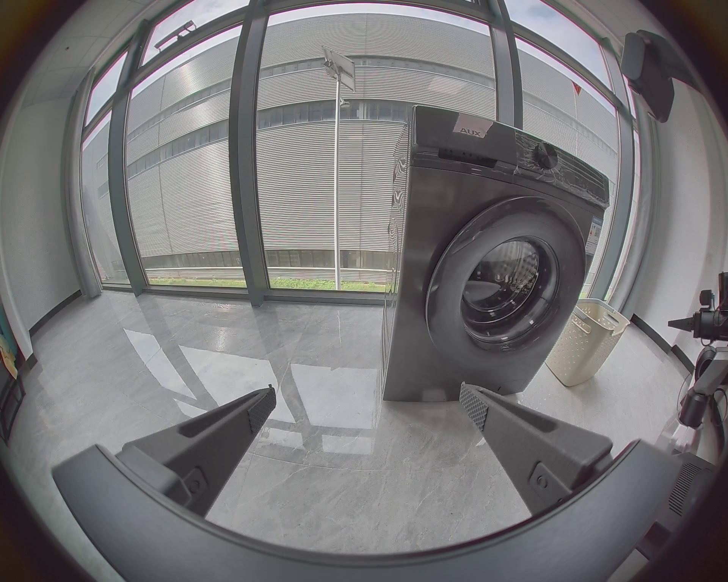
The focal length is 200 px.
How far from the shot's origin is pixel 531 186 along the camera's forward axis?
30.4cm

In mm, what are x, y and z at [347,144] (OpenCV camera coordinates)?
(-88, -787, 909)

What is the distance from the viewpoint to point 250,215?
101.1cm

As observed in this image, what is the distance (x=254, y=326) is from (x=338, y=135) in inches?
45.45

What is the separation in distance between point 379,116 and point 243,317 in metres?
1.391

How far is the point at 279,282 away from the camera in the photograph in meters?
1.311

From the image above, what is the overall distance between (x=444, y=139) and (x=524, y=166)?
0.177 metres

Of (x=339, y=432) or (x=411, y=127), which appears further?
(x=339, y=432)

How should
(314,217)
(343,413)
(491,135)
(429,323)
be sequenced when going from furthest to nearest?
(314,217) > (343,413) > (429,323) > (491,135)

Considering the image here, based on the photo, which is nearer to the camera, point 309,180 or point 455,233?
point 455,233

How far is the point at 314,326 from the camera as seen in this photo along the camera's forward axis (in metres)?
1.046

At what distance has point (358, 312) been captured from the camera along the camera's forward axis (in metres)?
1.195

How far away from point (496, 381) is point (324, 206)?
118.2 cm

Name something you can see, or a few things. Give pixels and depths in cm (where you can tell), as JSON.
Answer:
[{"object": "basket", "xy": [586, 340]}, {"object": "washing machine", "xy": [493, 266], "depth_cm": 41.0}]

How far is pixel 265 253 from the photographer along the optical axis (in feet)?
3.988

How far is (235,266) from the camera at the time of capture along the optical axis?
124.4 centimetres

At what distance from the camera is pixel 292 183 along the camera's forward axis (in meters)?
1.015

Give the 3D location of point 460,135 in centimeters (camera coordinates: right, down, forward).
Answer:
(17.7, -28.3, 28.0)
